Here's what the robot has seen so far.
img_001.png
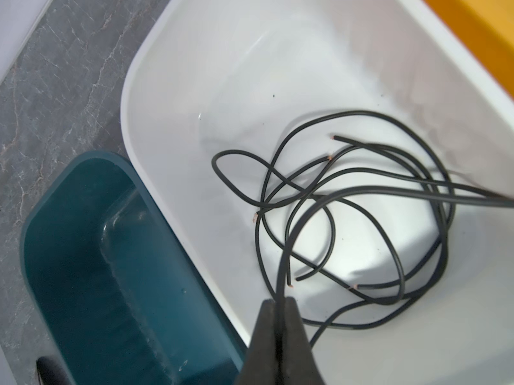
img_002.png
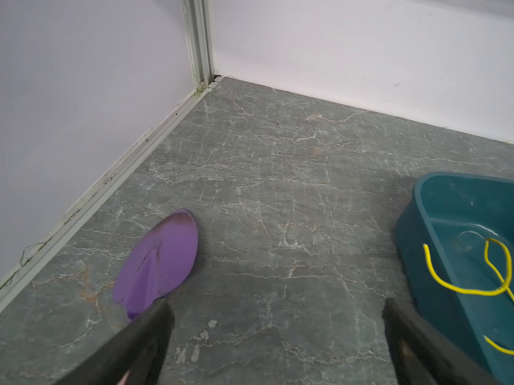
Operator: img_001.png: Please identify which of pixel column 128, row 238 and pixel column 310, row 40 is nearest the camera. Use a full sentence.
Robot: The nearer to the camera, of pixel column 128, row 238 and pixel column 310, row 40, is pixel column 310, row 40.
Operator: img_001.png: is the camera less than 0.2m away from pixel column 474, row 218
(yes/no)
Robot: yes
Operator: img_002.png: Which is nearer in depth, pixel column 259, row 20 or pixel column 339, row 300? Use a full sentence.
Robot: Of pixel column 259, row 20 and pixel column 339, row 300, the one in front from the camera's view is pixel column 339, row 300.
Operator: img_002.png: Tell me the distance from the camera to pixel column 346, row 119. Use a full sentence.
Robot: Pixel column 346, row 119 is at a depth of 0.389m.
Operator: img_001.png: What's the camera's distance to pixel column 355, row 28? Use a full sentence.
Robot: The depth of pixel column 355, row 28 is 0.122m.
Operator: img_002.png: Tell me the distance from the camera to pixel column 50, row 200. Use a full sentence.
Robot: Judging by eye, pixel column 50, row 200 is 0.251m from the camera.
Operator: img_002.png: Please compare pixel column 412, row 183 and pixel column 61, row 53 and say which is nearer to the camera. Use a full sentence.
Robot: Measured from the camera, the closer of pixel column 412, row 183 and pixel column 61, row 53 is pixel column 61, row 53.
